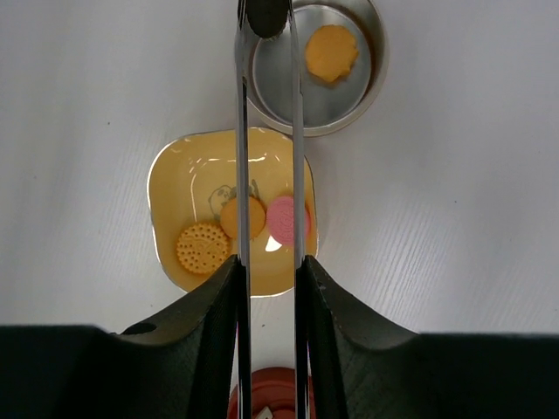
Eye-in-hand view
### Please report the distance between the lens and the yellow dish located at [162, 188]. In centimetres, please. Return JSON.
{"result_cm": 30.1}

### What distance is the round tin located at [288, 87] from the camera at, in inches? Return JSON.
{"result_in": 11.5}

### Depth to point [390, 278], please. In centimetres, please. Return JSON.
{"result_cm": 31.3}

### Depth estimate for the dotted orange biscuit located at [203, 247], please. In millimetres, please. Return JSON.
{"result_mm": 313}

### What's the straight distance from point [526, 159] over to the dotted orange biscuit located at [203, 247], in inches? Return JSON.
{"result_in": 11.4}

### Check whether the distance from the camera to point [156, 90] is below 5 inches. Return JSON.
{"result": false}

